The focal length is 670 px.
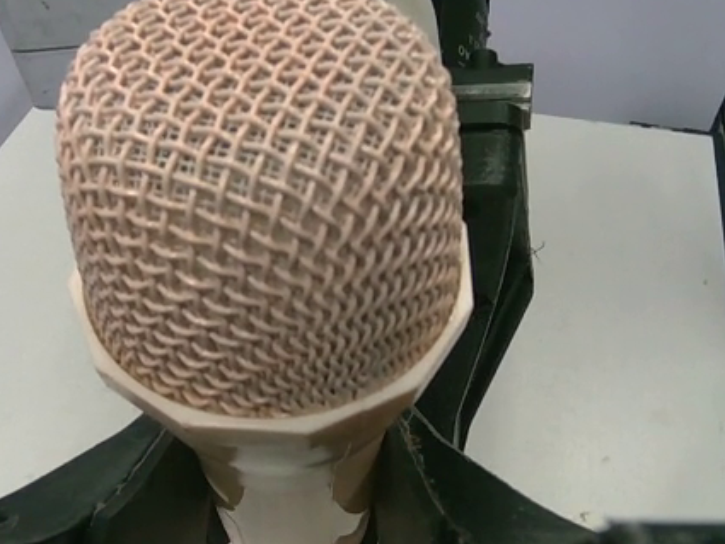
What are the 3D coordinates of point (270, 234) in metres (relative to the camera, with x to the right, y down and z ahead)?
(-0.009, -0.004, 0.065)

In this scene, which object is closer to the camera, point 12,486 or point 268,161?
point 268,161

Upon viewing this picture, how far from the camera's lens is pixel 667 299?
21.89 inches

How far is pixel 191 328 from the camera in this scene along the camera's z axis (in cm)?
7.0

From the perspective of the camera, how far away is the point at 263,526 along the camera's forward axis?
4.63 inches

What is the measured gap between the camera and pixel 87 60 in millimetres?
71

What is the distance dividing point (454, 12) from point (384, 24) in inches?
4.71

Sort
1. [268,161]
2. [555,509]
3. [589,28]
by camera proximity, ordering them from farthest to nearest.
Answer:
[589,28]
[555,509]
[268,161]

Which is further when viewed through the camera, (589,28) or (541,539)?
(589,28)

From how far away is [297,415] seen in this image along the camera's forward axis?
7.8cm

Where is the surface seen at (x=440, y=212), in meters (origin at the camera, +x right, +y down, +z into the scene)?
(0.009, -0.006, 0.075)

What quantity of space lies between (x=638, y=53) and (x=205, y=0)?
70.9cm

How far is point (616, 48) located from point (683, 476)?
43.2 cm

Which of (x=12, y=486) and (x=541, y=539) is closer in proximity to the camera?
(x=541, y=539)

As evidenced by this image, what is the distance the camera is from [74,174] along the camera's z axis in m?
0.07

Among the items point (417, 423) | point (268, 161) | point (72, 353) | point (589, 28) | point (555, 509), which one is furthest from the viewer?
point (589, 28)

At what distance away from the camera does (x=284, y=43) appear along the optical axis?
0.07 metres

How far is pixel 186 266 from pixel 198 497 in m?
0.07

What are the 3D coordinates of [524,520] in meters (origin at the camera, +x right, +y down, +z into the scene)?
(0.018, 0.028, 0.075)

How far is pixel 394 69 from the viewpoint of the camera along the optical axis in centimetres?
7.0

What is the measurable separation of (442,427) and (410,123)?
12.5 centimetres

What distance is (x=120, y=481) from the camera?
0.09 m

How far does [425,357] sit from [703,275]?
0.56 metres
